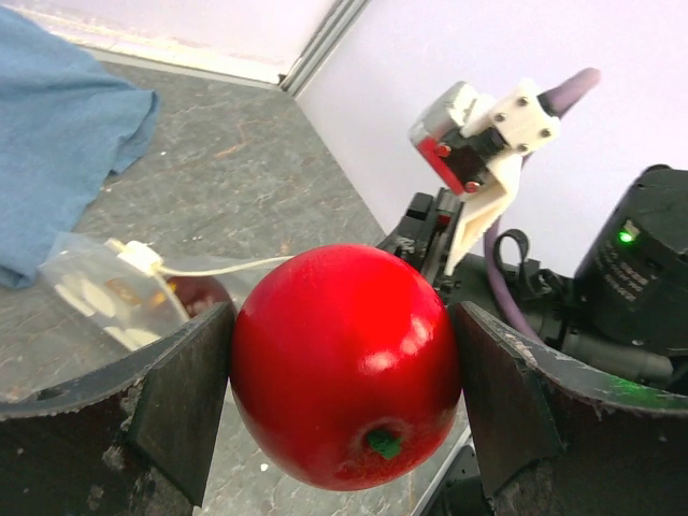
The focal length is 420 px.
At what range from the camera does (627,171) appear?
605mm

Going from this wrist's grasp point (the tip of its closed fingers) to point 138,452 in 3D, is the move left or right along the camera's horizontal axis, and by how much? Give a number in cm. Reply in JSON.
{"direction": "left", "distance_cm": 3.7}

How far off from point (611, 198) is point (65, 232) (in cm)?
69.8

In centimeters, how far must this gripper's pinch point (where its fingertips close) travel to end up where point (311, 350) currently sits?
3.9

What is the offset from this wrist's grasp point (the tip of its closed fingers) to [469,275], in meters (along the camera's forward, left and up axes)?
(0.064, -0.063, 0.010)

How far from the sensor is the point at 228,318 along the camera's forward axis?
0.441ft

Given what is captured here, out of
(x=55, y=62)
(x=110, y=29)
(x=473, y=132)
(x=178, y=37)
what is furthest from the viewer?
(x=178, y=37)

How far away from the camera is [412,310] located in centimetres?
12.0

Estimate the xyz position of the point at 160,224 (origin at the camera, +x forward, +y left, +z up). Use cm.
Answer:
(47.9, 21.8, 3.8)

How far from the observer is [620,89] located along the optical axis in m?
0.592

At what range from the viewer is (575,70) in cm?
61.9

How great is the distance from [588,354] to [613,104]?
1.828 ft

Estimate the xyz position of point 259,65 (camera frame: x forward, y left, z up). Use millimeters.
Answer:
(811, 177, 374)

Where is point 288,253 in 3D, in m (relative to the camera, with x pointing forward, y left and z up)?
(0.597, 0.088, 0.006)

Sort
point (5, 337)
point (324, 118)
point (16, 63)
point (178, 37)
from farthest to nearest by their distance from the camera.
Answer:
point (324, 118) → point (178, 37) → point (16, 63) → point (5, 337)

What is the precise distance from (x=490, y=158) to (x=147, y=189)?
445 millimetres

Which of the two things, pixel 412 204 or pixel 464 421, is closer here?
pixel 412 204

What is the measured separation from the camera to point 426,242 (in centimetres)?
19.8

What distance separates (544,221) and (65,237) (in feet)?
2.137

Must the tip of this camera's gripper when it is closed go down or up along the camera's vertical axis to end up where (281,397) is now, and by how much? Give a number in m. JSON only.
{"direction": "down", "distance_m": 0.019}

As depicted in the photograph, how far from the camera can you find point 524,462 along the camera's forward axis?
88mm

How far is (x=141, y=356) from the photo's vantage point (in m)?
0.096

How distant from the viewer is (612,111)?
1.975 ft

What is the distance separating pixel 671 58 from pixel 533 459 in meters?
0.684

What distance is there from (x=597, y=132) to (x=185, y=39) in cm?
65.6

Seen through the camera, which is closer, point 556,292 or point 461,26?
point 556,292
